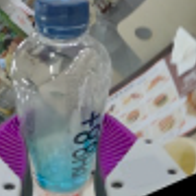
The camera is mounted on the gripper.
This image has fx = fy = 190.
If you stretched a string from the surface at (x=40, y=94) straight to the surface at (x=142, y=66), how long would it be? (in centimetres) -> 52.8
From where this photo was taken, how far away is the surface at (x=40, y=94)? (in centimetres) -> 8.7
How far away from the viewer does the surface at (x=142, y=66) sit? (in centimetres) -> 58.0
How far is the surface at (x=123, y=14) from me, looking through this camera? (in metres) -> 2.921
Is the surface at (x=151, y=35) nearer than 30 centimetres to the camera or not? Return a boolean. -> False
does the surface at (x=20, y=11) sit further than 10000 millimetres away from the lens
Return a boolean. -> False
